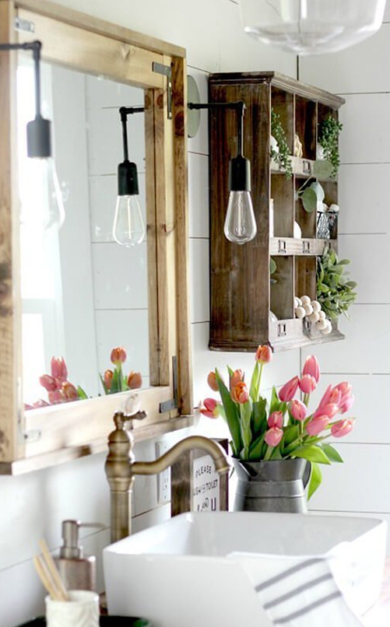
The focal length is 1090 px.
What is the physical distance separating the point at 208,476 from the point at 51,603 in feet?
2.63

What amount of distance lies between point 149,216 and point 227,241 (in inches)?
15.9

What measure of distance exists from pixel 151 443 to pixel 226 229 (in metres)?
0.48

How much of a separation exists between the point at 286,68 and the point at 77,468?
1.53 metres

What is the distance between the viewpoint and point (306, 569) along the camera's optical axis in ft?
5.42

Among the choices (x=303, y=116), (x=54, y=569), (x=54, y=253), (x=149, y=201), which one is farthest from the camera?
(x=303, y=116)

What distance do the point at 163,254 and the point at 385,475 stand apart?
1279 mm

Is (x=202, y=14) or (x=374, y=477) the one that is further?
(x=374, y=477)

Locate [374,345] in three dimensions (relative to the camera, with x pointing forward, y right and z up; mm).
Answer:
(3203, 527, -93)

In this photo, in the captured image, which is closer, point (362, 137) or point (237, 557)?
point (237, 557)

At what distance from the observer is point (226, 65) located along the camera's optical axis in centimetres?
265

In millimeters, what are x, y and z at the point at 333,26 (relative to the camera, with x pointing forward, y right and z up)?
(1507, 192, 399)

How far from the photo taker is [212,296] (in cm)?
260

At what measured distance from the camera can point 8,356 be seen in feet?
5.62

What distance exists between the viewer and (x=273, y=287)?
2739mm

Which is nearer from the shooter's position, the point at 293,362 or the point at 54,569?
the point at 54,569

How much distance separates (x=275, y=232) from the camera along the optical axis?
2752 millimetres

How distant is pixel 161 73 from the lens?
7.25ft

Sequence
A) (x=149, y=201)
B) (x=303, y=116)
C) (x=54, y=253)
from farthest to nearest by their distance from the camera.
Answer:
(x=303, y=116) > (x=149, y=201) > (x=54, y=253)

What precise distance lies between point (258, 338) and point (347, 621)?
101 centimetres

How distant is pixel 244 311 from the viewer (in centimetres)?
258

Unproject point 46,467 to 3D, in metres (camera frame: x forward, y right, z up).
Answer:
(1.82, -0.25, -0.26)

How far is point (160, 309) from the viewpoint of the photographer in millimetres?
2235
